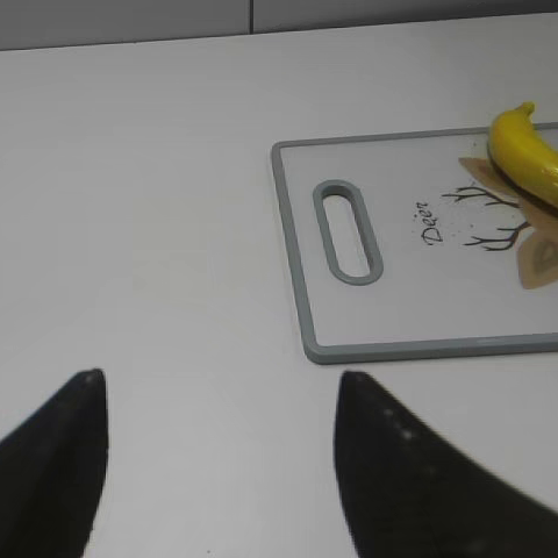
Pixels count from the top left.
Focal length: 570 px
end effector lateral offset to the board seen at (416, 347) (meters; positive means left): -0.133
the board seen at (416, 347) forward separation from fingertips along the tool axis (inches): 9.2
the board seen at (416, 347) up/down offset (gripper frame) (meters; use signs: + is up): -0.112
